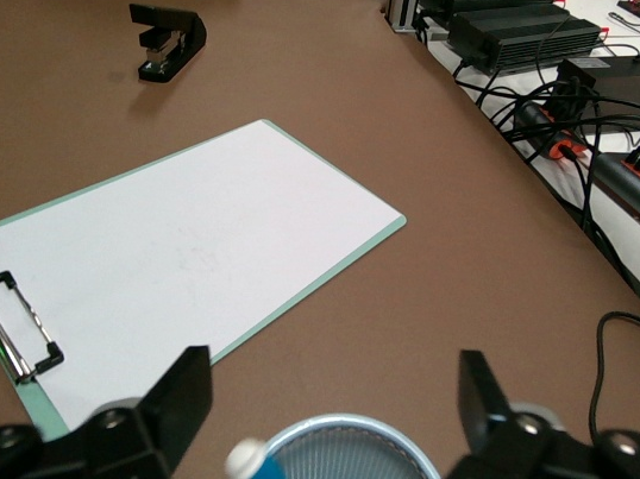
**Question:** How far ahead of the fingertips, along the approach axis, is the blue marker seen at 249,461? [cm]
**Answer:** About 1.6 centimeters, forward only.

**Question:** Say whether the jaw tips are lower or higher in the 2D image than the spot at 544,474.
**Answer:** In the 2D image, the jaw tips appear higher than the spot at 544,474.

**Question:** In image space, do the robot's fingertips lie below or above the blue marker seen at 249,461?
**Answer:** In the image, the robot's fingertips are above the blue marker seen at 249,461.

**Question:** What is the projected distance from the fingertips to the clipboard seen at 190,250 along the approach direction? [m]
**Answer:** Roughly 0.215 meters.

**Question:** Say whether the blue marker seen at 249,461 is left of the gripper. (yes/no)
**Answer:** Yes.

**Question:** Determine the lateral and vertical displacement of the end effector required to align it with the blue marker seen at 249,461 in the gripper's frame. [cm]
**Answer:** Move 3.8 centimeters to the left and 5.0 centimeters down.

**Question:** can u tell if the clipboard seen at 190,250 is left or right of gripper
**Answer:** Left for the clipboard seen at 190,250.

